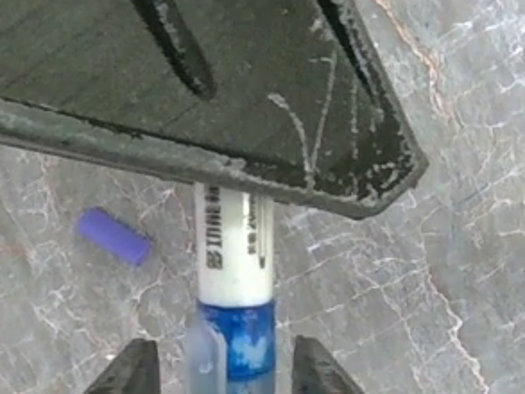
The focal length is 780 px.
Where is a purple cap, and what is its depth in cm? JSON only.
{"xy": [103, 230], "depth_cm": 32.5}
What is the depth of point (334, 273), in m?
0.31
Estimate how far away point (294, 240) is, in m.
0.31
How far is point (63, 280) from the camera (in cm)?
34.3
